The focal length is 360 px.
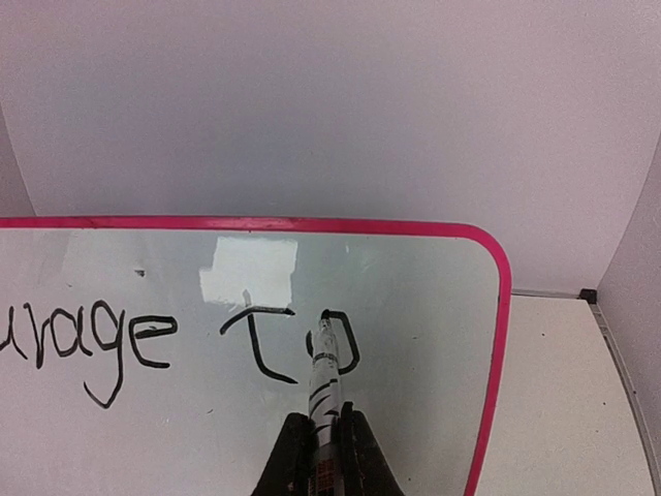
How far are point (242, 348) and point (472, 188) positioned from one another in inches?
15.40

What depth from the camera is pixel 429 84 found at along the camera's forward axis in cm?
37.3

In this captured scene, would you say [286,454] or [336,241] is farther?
[336,241]

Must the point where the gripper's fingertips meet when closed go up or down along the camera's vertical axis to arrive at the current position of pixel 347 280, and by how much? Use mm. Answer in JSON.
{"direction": "up", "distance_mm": 38}

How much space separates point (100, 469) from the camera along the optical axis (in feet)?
0.472

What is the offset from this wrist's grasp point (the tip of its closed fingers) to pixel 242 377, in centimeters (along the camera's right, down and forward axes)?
(-3.7, 0.4, 5.0)

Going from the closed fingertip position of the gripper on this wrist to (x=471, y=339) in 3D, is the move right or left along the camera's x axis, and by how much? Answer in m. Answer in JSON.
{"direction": "right", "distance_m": 0.062}

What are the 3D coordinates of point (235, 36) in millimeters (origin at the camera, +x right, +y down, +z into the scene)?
(-108, -264, 381)

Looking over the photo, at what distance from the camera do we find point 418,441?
0.144 metres

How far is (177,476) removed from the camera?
5.74 inches

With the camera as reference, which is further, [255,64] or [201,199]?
[201,199]

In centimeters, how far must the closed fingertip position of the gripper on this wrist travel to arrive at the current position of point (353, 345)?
5.1

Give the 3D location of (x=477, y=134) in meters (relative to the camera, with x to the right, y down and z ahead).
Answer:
(0.190, -0.139, 0.393)

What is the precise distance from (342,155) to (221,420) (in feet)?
1.216

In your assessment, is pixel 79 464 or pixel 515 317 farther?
pixel 515 317

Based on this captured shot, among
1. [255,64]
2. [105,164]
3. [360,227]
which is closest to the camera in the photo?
[360,227]

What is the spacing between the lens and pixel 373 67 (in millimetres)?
376

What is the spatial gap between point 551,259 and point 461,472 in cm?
43.5

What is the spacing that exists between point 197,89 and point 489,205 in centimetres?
42.5

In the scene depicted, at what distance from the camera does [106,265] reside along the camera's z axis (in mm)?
142

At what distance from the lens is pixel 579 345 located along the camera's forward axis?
1.253 feet

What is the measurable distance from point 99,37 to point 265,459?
1.908 ft

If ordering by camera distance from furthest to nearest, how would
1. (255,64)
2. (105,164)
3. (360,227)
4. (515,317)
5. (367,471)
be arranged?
(105,164) → (515,317) → (255,64) → (360,227) → (367,471)

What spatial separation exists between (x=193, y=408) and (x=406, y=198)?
390 mm

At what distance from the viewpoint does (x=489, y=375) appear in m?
0.142

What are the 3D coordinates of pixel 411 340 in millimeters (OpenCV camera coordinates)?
(37, 38, 142)

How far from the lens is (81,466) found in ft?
0.470
